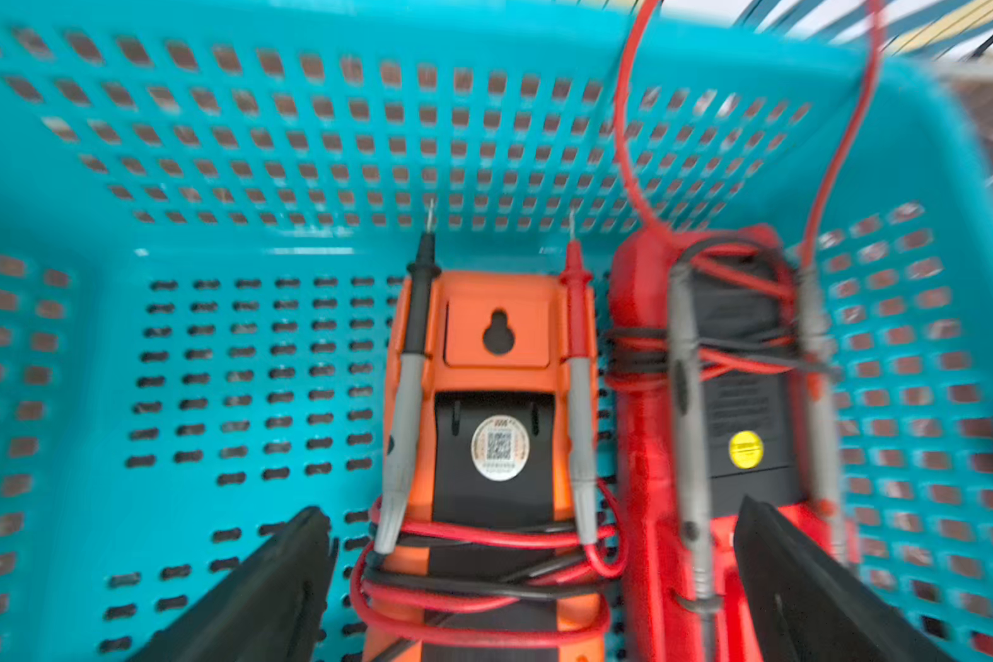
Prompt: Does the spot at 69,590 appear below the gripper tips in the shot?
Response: yes

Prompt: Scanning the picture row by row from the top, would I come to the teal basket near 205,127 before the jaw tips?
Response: yes

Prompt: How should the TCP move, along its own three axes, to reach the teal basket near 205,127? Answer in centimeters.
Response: left: 10.1, then up: 6.9, then forward: 7.3

